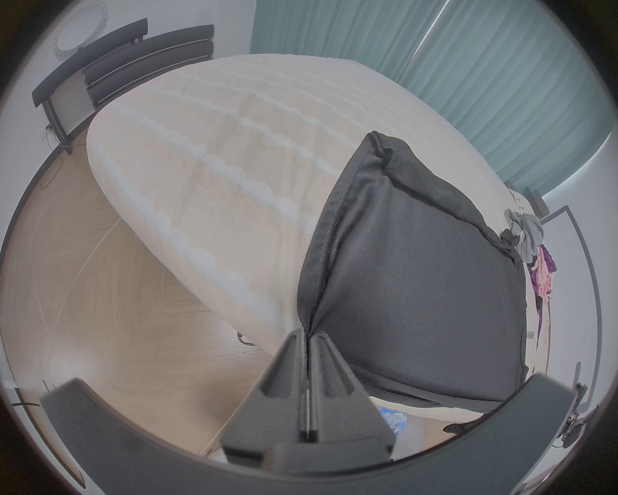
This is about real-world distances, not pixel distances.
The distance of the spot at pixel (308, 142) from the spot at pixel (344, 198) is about 3.7 inches.
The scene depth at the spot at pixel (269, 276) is 4.6 inches.
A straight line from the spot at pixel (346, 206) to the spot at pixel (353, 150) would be 4.1 inches long.
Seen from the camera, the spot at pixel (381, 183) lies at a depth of 7.1 inches.
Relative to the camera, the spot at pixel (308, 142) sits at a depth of 7.2 inches.
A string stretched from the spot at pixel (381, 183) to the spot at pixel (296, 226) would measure 4.8 inches.
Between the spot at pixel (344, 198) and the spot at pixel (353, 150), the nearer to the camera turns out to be the spot at pixel (344, 198).
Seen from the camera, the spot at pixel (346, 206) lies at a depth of 6.1 inches.
